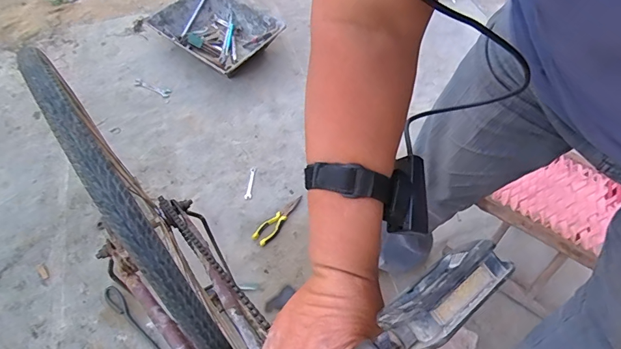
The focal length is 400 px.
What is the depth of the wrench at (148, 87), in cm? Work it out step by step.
Edge pixels: (134, 82), (170, 95)
Physical size parallel to the image plane ~ 14.0 cm
Size in pixels = sqrt((170 - 134)**2 + (95 - 82)**2) = 38 px
Depth = focal length * physical size / size in pixels = 400 * 14.0 / 38 = 147.4 cm
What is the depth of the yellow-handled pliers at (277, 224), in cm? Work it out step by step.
Edge pixels: (255, 240), (300, 195)
Physical size parallel to the image plane ~ 17.6 cm
Size in pixels = sqrt((300 - 255)**2 + (240 - 195)**2) = 64 px
Depth = focal length * physical size / size in pixels = 400 * 17.6 / 64 = 110.0 cm
